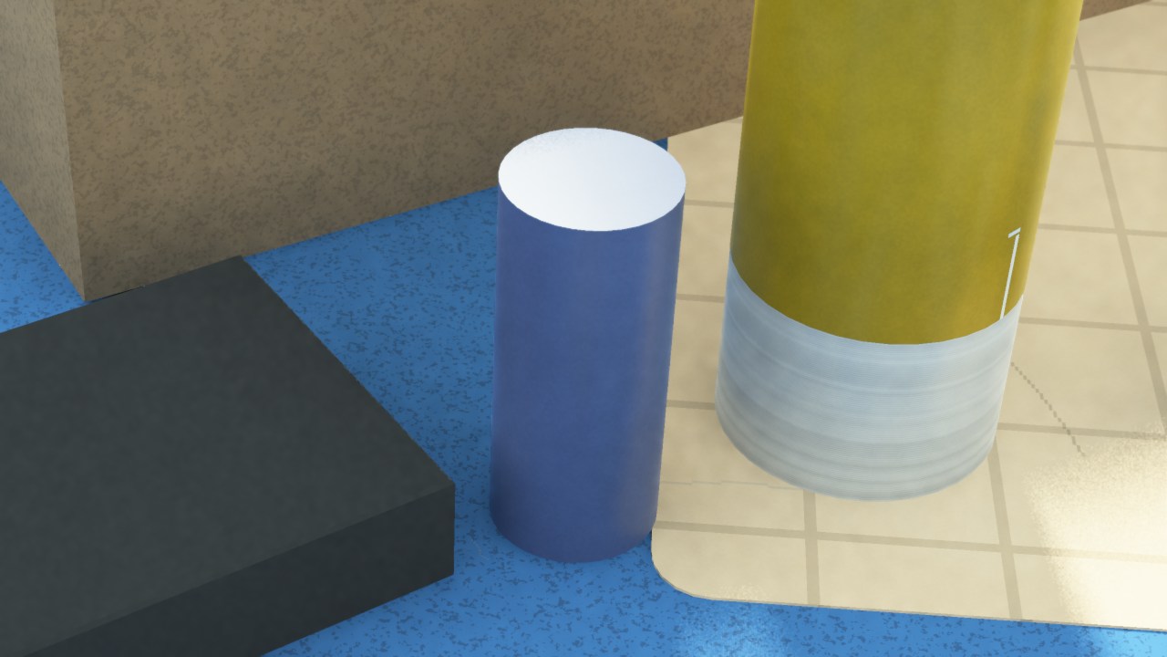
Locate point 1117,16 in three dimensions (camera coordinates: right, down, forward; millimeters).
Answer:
(148, -86, 628)

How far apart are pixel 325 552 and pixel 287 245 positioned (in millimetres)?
127

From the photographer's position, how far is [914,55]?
0.398 m

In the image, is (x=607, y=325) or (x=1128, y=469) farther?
(x=1128, y=469)

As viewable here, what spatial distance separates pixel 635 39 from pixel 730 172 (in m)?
0.041

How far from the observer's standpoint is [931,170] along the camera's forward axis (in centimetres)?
41.2

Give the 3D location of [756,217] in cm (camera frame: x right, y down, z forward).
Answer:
(3.3, -2.1, 43.8)

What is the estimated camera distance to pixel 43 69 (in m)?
0.477

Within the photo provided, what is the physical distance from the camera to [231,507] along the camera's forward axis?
0.413 metres

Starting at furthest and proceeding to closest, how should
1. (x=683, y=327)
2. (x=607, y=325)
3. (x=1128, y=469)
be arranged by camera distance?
(x=683, y=327)
(x=1128, y=469)
(x=607, y=325)

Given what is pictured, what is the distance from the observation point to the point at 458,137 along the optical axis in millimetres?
531

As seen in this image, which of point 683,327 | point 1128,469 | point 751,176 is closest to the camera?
point 751,176

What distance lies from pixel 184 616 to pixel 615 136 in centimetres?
11.7

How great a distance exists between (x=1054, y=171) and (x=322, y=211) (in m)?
0.182

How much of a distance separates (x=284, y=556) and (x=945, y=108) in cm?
14.2

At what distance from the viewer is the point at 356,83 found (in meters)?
0.507

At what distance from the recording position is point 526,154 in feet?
1.353

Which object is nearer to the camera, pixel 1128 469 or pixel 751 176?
pixel 751 176

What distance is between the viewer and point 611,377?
1.359ft

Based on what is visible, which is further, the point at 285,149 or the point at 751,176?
the point at 285,149

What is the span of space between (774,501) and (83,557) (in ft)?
0.457

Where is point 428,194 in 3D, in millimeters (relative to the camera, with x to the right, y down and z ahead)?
(-36, -32, 536)

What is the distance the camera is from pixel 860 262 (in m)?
0.425
